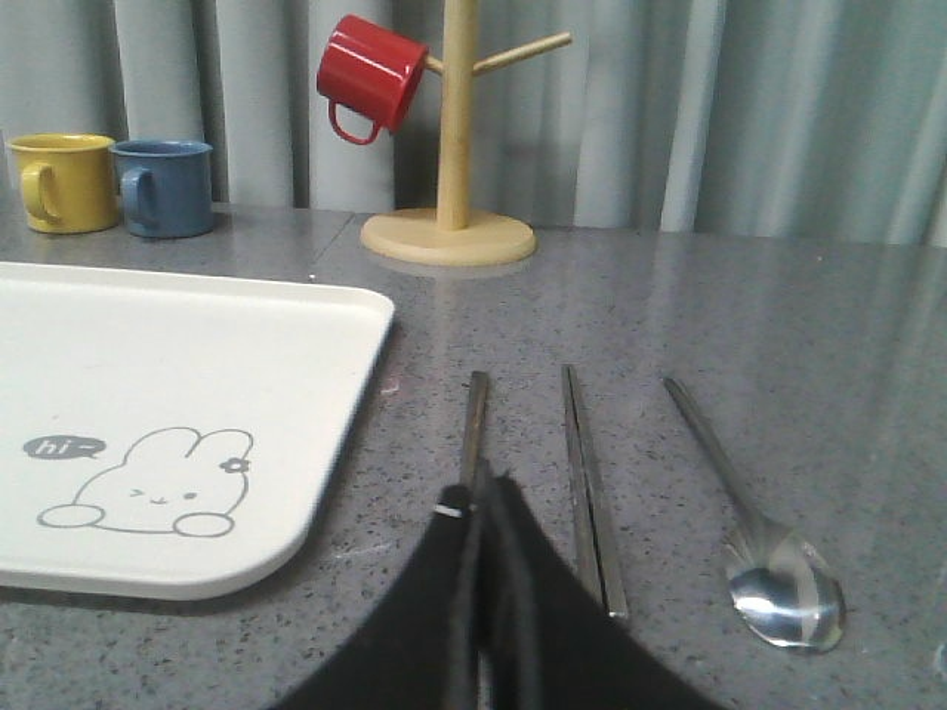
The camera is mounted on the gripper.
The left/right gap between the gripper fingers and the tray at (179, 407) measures 14 centimeters left.
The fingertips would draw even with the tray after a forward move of 20 centimeters.
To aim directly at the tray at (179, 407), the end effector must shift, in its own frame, down.
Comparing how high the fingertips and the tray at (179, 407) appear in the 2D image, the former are lower.
